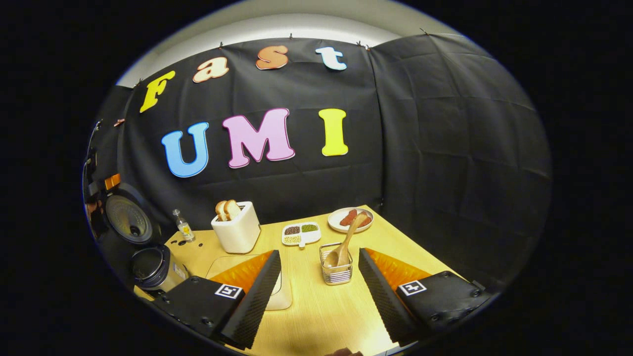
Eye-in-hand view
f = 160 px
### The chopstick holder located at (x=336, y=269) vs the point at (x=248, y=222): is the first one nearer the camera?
Yes.

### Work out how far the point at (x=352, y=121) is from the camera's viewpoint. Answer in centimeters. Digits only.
89.3

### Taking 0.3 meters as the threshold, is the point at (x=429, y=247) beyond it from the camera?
Yes.

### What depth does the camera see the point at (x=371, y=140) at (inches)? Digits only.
37.7

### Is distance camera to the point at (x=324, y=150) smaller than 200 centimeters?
Yes.

